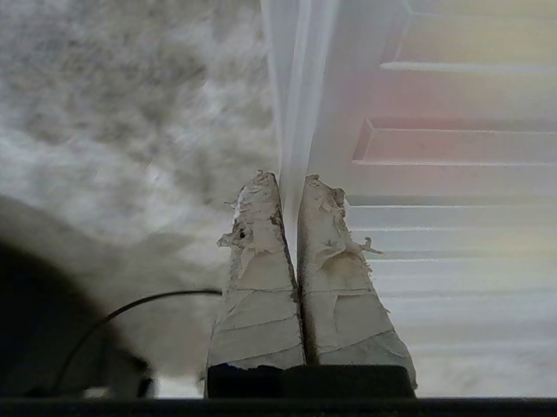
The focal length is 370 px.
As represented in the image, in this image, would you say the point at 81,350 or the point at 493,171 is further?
the point at 81,350

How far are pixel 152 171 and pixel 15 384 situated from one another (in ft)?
0.786

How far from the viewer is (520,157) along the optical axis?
257mm

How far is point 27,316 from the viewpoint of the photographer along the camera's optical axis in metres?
0.374

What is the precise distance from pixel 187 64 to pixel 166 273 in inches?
10.48

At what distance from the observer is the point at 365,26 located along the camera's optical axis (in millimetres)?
198

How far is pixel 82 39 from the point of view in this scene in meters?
0.223

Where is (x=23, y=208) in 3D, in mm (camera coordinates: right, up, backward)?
(-253, 0, -352)

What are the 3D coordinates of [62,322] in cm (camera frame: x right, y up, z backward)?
(-24.6, -13.0, -40.6)

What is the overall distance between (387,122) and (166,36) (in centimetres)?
14.6

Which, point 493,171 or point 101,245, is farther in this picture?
point 101,245

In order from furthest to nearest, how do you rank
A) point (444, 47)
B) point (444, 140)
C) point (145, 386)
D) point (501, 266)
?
point (145, 386) > point (501, 266) > point (444, 140) > point (444, 47)

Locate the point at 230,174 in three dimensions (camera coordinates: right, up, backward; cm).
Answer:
(-3.9, 2.8, -30.0)

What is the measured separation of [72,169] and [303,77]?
21.5 cm

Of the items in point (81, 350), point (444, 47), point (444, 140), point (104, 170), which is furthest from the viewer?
point (81, 350)

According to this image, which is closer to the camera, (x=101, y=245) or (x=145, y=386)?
(x=101, y=245)

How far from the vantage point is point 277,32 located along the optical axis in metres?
0.211

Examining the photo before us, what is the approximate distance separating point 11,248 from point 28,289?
56 millimetres

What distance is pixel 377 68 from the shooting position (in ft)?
0.702

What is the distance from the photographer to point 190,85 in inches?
9.55

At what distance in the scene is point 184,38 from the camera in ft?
0.722

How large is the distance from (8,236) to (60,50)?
0.265 metres

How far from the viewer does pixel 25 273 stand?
409 mm
